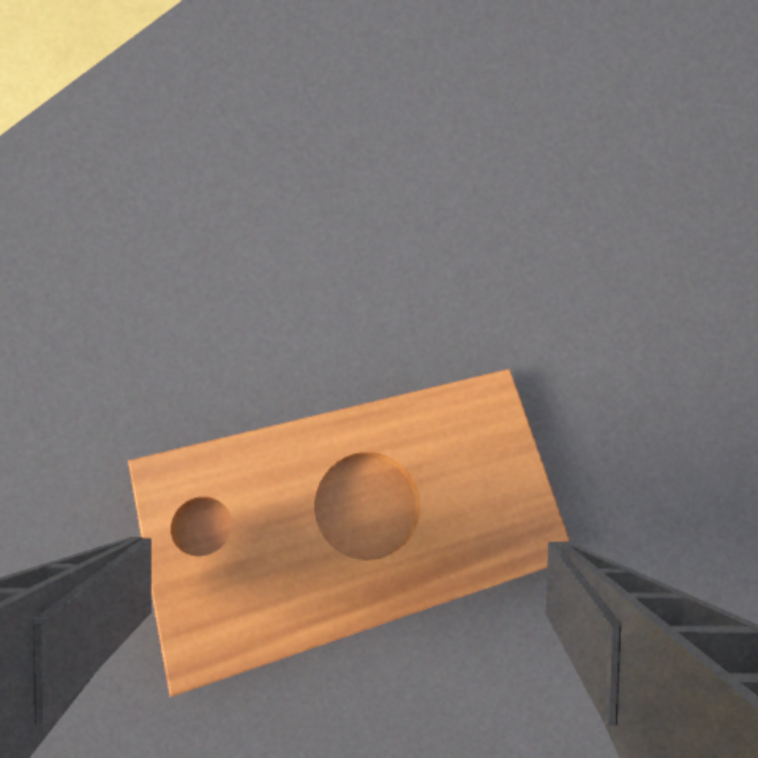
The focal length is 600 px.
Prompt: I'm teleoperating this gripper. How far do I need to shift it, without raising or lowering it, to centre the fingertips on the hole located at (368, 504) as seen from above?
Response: roughly 1.8 cm

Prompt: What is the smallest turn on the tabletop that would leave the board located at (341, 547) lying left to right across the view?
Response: roughly 16 degrees

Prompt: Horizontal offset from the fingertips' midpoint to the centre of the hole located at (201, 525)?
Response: roughly 3.7 cm

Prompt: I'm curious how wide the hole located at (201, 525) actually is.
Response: roughly 1.4 cm

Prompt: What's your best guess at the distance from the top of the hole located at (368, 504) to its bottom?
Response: roughly 0.7 cm

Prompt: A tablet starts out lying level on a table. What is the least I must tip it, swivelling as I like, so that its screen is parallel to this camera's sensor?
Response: roughly 19 degrees

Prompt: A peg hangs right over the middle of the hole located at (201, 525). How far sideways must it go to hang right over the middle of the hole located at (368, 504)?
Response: roughly 4.1 cm

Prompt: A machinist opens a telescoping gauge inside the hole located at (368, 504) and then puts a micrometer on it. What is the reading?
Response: roughly 2.8 cm

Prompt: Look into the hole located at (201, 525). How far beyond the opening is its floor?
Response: roughly 0.7 cm

